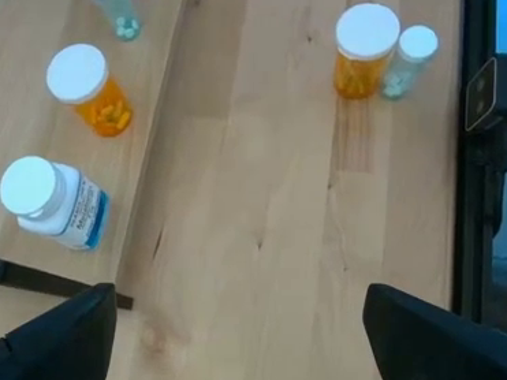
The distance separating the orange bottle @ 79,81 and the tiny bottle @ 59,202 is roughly 3.6 inches.
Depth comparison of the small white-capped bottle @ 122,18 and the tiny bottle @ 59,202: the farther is the small white-capped bottle.
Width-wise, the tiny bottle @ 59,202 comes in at 1.9 inches.
